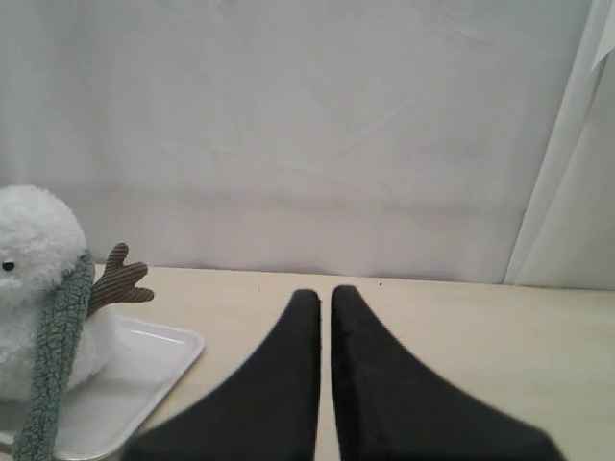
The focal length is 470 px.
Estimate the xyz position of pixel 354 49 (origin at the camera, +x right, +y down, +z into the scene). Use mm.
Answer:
(63, -214, 632)

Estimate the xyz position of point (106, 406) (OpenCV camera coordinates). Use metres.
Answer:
(-0.182, 0.178, 0.434)

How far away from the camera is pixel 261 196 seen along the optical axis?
708 mm

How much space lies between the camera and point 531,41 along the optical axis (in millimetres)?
632

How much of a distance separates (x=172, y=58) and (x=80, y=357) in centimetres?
39.5

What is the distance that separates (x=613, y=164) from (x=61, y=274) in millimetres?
723

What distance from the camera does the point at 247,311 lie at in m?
0.619

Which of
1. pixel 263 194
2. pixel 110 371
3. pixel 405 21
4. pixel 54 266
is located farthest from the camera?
pixel 263 194

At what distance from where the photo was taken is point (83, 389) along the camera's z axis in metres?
0.454

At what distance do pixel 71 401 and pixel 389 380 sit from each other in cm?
45.5

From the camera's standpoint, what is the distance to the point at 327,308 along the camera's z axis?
64.5cm

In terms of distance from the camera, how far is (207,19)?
0.614 meters

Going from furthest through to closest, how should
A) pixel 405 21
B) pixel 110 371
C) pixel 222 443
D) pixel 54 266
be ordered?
pixel 405 21, pixel 110 371, pixel 54 266, pixel 222 443

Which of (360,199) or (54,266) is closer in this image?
(54,266)

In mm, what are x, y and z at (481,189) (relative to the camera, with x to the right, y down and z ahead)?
(262, -31, 711)

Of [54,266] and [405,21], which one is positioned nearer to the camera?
[54,266]

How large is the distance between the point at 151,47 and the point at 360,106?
0.949 ft

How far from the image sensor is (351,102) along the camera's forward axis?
2.159 feet

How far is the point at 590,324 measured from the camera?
0.666 meters

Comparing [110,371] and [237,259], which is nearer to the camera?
[110,371]

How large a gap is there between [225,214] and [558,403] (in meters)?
0.484

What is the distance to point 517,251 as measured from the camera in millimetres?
748

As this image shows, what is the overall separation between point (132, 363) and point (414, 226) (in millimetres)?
442
